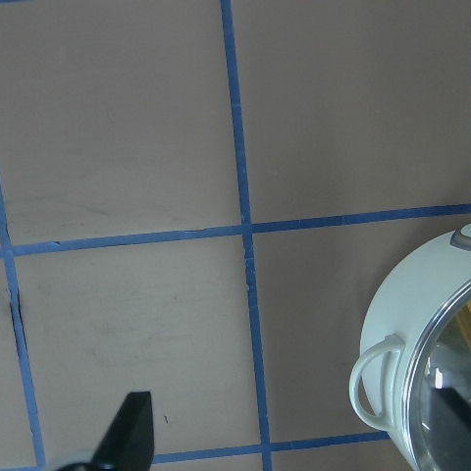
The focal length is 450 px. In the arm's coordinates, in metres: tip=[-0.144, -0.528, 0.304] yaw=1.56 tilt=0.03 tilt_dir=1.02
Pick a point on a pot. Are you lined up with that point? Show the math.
Pot: at (416, 305)
Spot straight below the gripper: (257, 257)
Gap right in the image ~ 0.124 m
Gap up in the image ~ -0.023 m
Image right, in the arm's axes = (cos(yaw), sin(yaw)) = (cos(1.56), sin(1.56)) = (0.011, 1.000)
Image up, in the arm's axes = (-sin(yaw), cos(yaw)) = (-1.000, 0.011)
Move = gap right * image right + gap up * image up = 0.124 * (0.011, 1.000) + (-0.023) * (-1.000, 0.011) = (0.024, 0.124) m
Goal = tip + move = (-0.144, -0.528) + (0.024, 0.124) = (-0.120, -0.404) m
Distance to move = sqrt(0.024**2 + 0.124**2) = 0.126 m
Lined up (within 0.02 m)? 0.126 >= 0.02, so no
